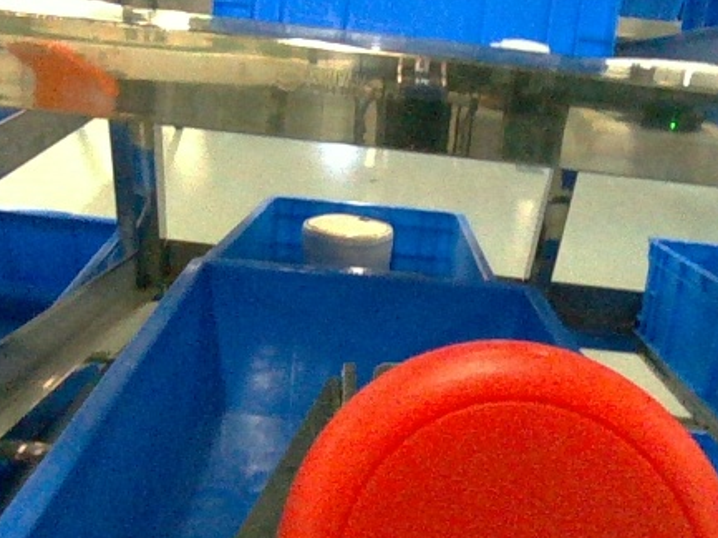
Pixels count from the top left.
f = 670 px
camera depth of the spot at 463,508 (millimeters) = 59
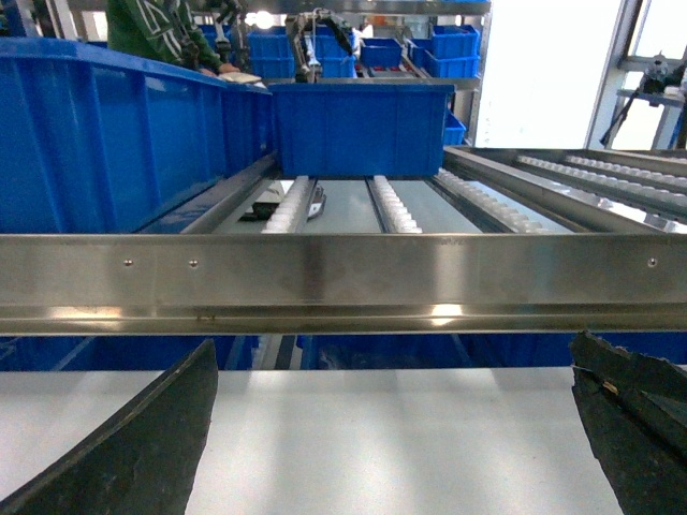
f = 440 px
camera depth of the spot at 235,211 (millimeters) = 569
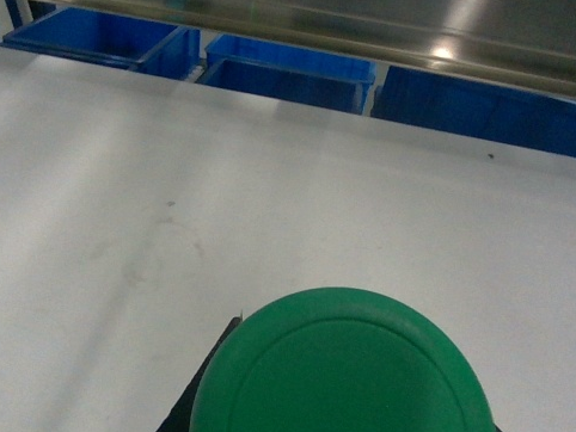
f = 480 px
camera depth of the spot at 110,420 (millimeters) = 258
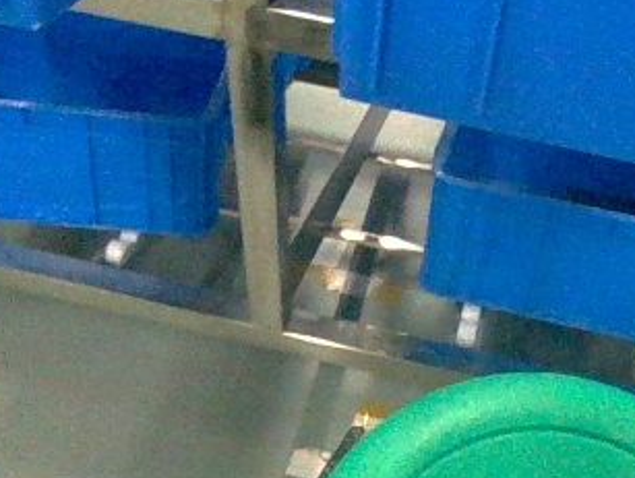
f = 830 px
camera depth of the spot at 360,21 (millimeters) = 485
